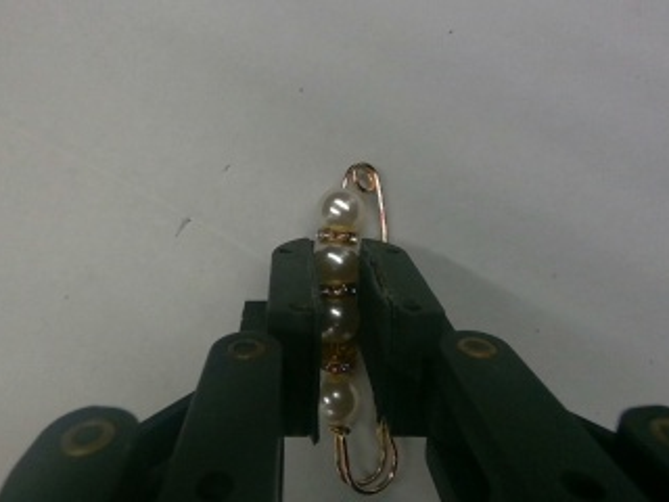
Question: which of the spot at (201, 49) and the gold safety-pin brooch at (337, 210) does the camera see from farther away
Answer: the spot at (201, 49)

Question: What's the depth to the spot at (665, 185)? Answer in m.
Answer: 0.111 m

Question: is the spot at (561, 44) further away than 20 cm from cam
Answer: no

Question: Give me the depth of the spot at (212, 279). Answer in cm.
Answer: 11.3 cm

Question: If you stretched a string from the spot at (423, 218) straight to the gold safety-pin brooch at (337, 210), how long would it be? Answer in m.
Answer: 0.027 m

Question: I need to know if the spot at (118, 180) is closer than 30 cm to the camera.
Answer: yes

